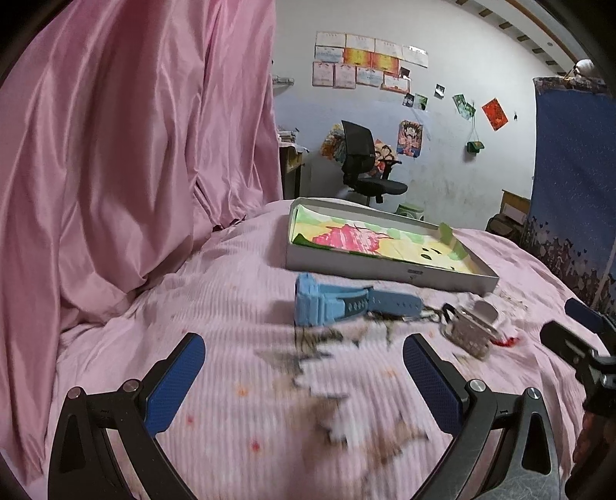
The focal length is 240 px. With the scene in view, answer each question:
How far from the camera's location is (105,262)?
33.3cm

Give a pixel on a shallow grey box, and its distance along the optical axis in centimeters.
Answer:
[454, 279], 28.8 centimeters

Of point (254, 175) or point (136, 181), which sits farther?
point (254, 175)

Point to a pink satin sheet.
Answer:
[115,154]

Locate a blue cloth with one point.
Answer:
(574, 185)

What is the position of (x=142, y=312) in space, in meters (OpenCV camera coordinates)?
(-0.291, 0.079, 0.348)

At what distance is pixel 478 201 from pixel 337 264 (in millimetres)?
2763

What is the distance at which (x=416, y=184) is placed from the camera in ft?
6.960

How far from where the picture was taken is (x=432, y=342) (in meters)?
0.179

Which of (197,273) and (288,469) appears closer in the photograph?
(288,469)

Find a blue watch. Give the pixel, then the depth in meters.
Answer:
(327,304), 0.171 meters

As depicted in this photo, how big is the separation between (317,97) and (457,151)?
1543 millimetres

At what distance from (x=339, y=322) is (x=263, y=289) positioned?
0.303 ft

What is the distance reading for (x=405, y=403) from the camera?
12.2cm

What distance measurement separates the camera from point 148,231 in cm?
35.8

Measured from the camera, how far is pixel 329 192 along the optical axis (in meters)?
2.246

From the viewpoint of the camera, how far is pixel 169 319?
0.213 meters

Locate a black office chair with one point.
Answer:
(365, 164)

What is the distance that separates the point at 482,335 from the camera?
0.180m

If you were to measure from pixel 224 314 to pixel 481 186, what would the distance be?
2914 millimetres

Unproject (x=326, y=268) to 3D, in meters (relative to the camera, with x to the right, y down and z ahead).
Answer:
(0.026, 0.001, 0.284)
